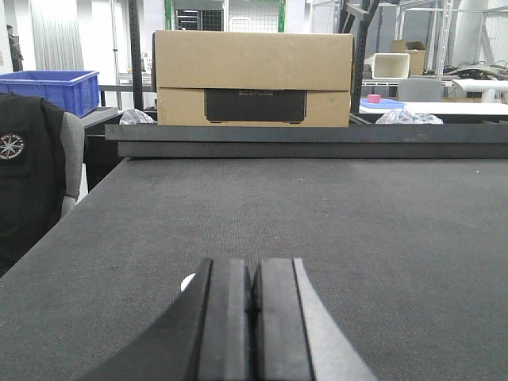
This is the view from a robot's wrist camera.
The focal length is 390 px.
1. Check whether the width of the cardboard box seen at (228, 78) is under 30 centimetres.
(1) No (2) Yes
(2) Yes
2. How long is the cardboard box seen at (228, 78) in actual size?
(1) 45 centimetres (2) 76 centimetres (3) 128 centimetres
(1) 45 centimetres
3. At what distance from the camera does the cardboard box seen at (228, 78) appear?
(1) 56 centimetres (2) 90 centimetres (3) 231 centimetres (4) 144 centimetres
(2) 90 centimetres
